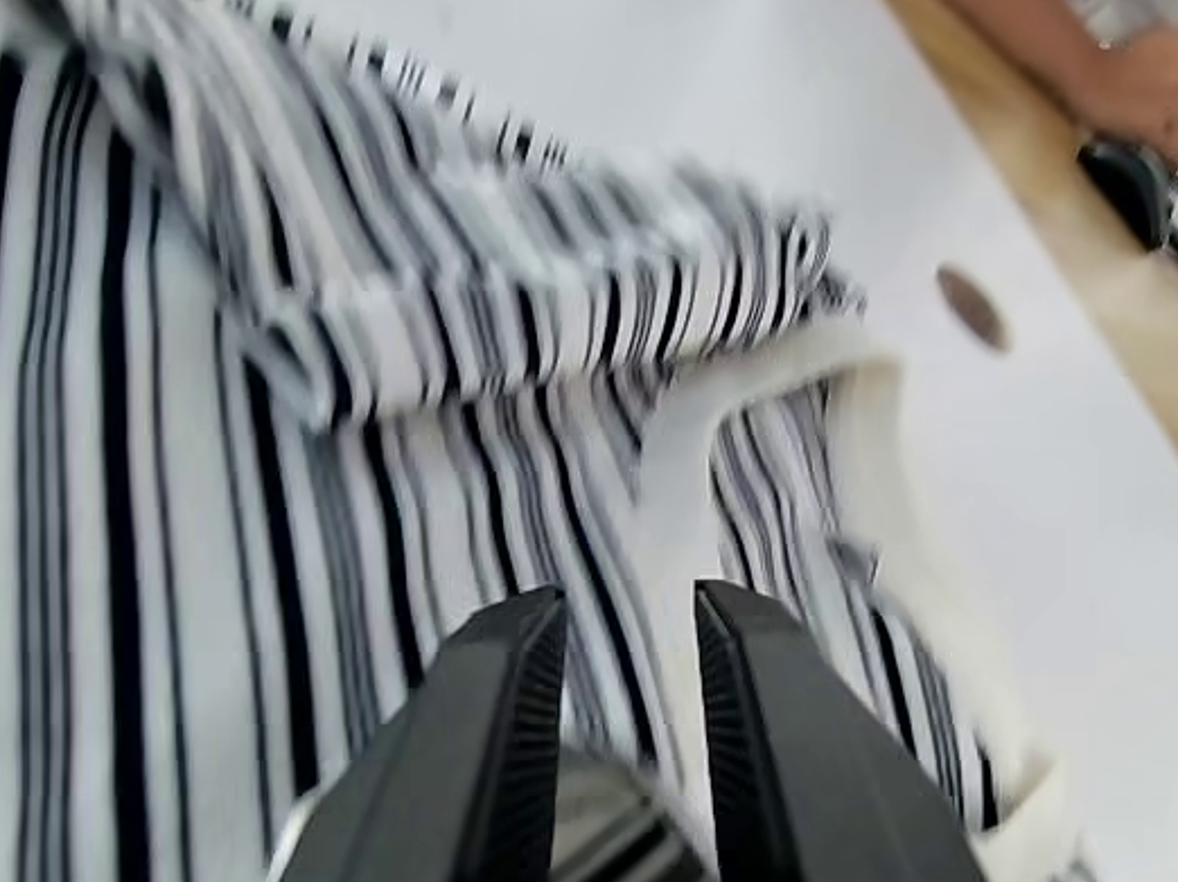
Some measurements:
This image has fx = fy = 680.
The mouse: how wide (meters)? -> Around 0.050 metres across.
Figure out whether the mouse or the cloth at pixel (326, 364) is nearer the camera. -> Going with the cloth.
